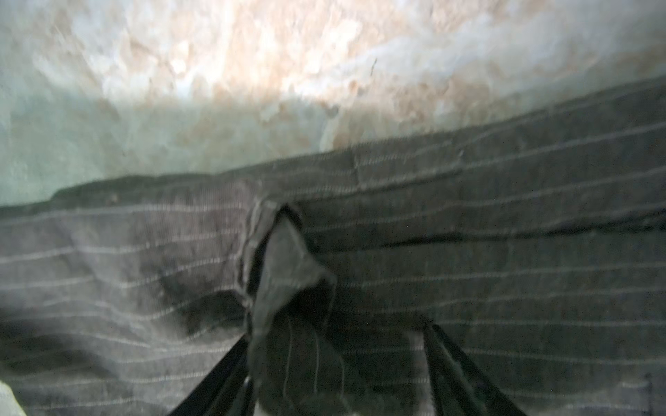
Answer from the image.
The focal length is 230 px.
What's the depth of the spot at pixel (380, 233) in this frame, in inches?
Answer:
about 3.6 inches
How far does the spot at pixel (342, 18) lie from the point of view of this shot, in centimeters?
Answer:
about 10.0 centimeters
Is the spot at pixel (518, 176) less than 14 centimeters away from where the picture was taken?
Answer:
yep
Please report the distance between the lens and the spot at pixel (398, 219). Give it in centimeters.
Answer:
about 9.1 centimeters
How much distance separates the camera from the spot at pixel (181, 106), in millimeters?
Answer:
about 118 millimeters
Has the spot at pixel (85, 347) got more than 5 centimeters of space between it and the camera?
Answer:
yep
